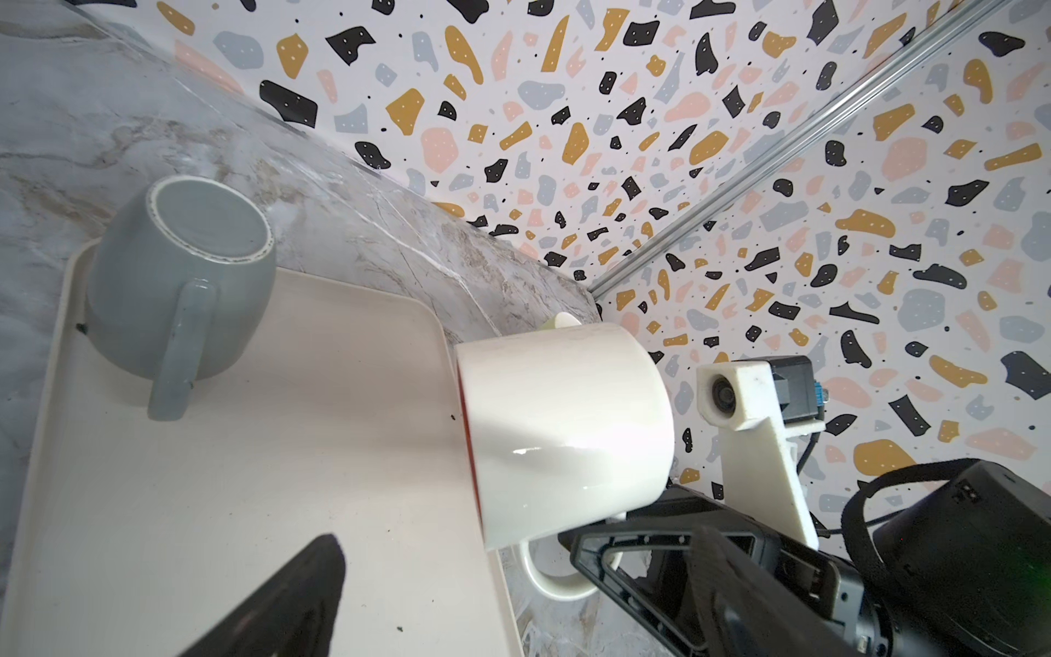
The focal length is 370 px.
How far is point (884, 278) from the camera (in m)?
0.57
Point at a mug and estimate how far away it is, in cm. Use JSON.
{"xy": [184, 268], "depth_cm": 17.5}
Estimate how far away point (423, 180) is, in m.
0.54
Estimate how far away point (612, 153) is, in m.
0.59
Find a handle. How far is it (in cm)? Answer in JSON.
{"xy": [195, 306], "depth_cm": 18.2}
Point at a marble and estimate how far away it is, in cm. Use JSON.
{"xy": [111, 119], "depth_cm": 27.4}
